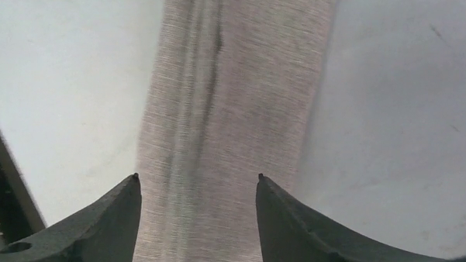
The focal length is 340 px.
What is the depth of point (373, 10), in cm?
18.9
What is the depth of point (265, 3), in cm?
18.2
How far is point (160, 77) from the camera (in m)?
0.18
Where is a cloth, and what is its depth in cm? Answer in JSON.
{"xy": [250, 6], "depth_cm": 18.1}
